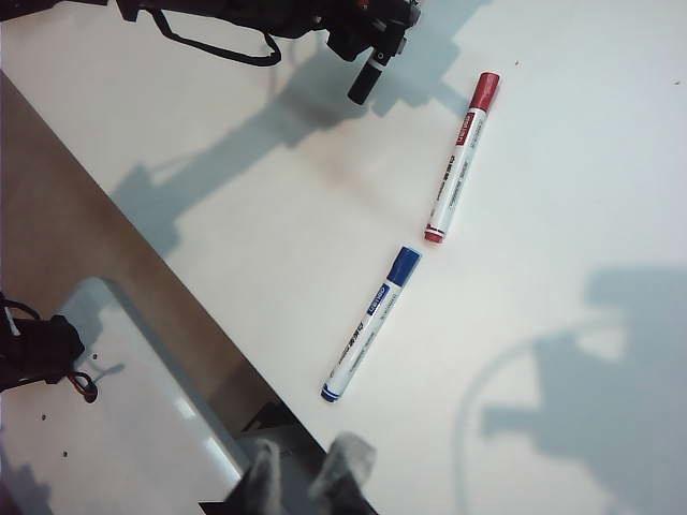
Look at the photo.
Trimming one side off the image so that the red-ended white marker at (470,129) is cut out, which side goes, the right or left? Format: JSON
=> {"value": "right"}
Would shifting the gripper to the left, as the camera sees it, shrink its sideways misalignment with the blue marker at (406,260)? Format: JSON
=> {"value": "no"}
